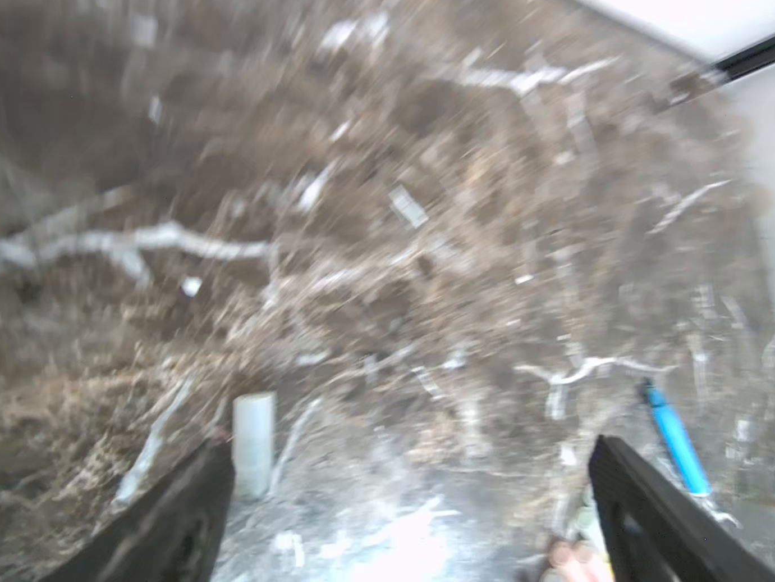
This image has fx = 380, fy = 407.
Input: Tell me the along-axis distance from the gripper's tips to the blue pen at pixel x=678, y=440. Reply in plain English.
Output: The fingertips would draw level with the blue pen at pixel x=678, y=440 after a forward move of 161 millimeters.
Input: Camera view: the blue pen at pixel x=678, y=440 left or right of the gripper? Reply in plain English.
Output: To reach the blue pen at pixel x=678, y=440, the hand has to go right.
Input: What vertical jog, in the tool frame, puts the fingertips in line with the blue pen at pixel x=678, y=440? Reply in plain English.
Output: The gripper's vertical error to the blue pen at pixel x=678, y=440, expressed in its own frame, is 206 millimeters down.
